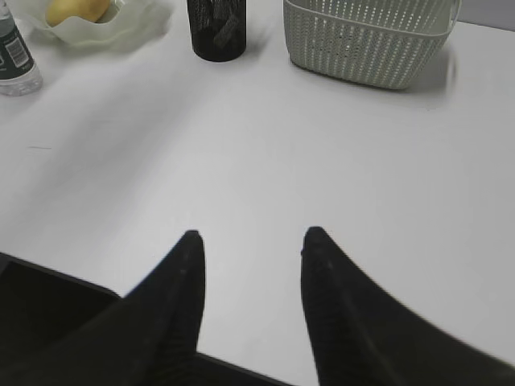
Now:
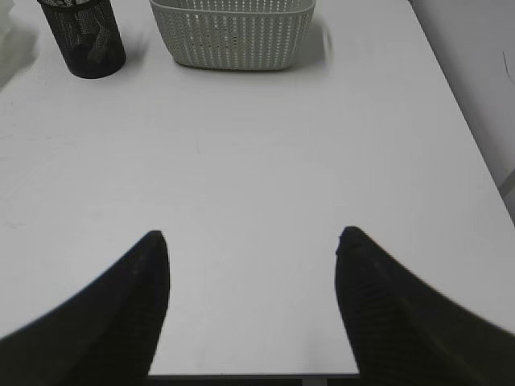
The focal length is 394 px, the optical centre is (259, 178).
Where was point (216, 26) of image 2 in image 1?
[341, 34]
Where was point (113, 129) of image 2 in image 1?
[218, 113]
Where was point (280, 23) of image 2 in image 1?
[408, 43]
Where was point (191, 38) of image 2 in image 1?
[313, 41]
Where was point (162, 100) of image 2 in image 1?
[270, 95]
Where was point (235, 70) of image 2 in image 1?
[347, 81]
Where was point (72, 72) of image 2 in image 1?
[195, 52]
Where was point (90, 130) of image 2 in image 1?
[198, 109]
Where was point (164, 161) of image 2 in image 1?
[257, 154]
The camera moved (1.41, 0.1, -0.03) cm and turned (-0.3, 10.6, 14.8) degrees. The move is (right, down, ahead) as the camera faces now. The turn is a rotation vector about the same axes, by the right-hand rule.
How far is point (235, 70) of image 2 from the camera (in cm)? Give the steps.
In image 1: (347, 81)
Lens distortion: small
Corrected for the turn = (347, 81) rotated by (0.3, -10.6, -14.8) degrees = (246, 71)
Parallax in x = 246 - 235 = 11 px
Pixels from centre = 246 - 259 = -13 px
Depth = (focal length × move right - pixels from centre × move ahead) / parallax = (394 × 1.41 - (-13) × (-0.03)) / 11 = (555.54 - 0.39) / 11 = 555.15 / 11 = 50.5 cm
